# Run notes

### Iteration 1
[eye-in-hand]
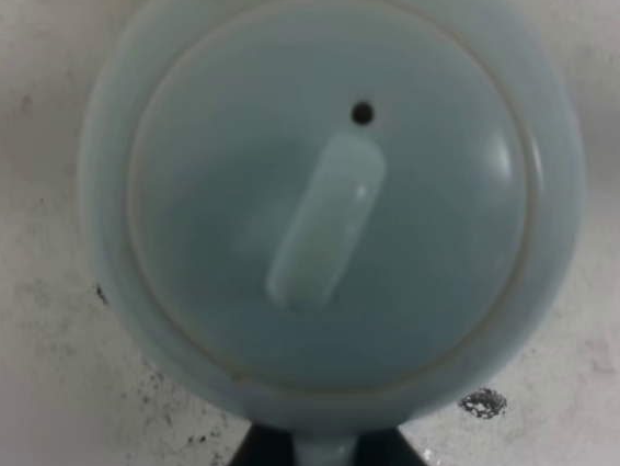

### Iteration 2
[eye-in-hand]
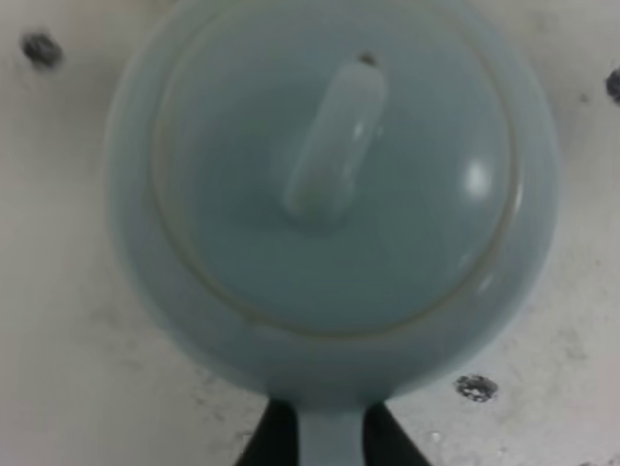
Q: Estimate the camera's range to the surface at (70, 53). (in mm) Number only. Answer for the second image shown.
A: 188
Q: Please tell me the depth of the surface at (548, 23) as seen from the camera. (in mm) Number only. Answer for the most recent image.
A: 177
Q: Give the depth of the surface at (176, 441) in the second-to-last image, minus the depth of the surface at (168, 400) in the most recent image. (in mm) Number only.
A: -35
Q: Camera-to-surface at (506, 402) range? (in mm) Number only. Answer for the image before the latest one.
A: 159
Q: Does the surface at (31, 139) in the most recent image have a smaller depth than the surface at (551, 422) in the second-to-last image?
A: nope
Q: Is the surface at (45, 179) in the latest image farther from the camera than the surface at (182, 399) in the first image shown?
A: yep
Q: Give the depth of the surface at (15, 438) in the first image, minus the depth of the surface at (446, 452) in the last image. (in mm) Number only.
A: -27
